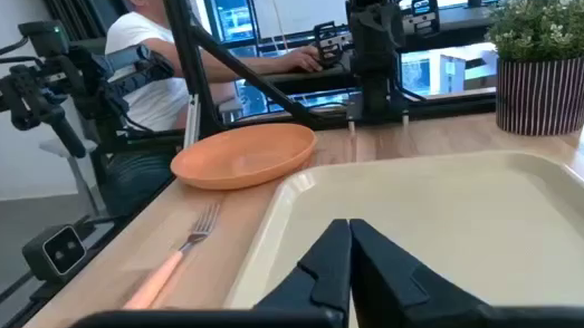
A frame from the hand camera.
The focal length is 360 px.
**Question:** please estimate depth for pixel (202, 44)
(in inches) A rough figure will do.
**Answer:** Looks like 28 in.

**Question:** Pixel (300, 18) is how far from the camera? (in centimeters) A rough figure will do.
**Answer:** Close to 307 cm.

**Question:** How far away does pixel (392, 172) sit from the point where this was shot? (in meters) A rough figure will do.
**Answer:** The camera is 0.49 m from pixel (392, 172).

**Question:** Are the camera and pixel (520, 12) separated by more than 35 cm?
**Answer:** yes

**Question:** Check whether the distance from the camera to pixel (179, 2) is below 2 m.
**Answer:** yes

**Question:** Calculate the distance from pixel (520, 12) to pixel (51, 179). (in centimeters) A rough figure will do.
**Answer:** roughly 337 cm

